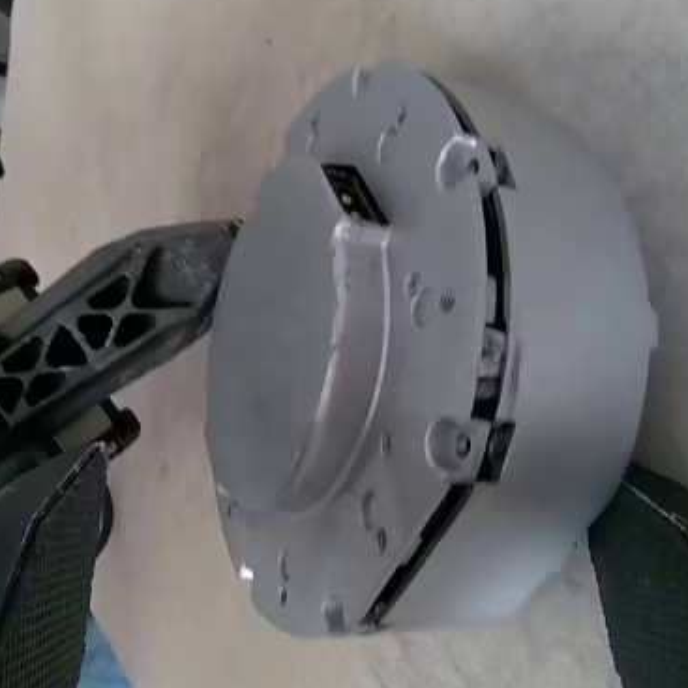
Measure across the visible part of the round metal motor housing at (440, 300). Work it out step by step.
Actual size ≈ 6.6 cm
Endpoints: (373, 628), (483, 92)
Size in pixels = √((483 - 373)² + (628 - 92)²) = 547 px
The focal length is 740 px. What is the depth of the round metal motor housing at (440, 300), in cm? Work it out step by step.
Depth = focal length × actual size / size in pixels = 740 × 6.6 / 547 = 8.9 cm
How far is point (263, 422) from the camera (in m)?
0.11
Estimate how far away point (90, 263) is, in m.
0.15
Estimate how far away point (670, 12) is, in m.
0.10
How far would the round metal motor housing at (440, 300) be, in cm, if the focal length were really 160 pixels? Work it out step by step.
Depth = focal length × actual size / size in pixels = 160 × 6.6 / 547 = 1.9 cm
